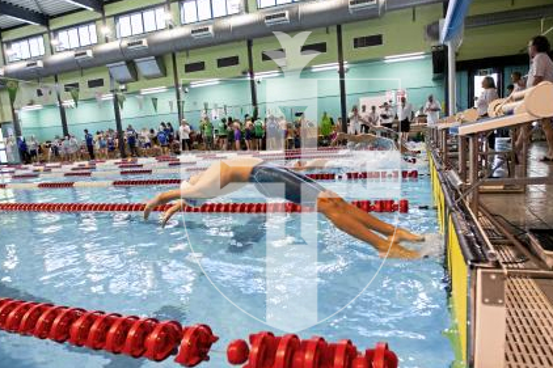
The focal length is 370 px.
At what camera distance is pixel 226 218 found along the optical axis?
4815 millimetres

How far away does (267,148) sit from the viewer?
14037mm

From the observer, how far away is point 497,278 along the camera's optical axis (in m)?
0.94

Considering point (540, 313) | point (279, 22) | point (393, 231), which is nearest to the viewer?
point (540, 313)

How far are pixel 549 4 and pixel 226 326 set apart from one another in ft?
47.6

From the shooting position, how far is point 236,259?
328cm

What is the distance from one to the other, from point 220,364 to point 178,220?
3061mm

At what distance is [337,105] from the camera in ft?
48.6

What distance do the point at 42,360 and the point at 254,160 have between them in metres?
1.73

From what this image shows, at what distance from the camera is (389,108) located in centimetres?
1282

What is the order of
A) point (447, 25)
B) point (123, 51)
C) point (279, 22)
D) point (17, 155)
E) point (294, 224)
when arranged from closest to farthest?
1. point (294, 224)
2. point (447, 25)
3. point (279, 22)
4. point (123, 51)
5. point (17, 155)

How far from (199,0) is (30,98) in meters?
11.4

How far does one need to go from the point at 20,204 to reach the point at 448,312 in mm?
6502

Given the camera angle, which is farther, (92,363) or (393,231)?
(393,231)

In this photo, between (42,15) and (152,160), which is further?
(42,15)

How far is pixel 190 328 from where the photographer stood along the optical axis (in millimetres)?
1697

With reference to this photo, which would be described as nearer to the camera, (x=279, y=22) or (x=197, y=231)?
(x=197, y=231)

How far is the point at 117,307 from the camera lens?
2538mm

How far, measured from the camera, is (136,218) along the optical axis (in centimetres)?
498

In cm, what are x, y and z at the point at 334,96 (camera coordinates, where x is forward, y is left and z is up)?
(1474, -237, 355)

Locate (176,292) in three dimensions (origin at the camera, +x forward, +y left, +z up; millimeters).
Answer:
(2722, 731, -796)

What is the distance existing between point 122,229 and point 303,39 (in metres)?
12.2

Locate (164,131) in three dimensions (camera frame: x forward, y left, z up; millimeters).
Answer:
(16587, 4987, 2344)
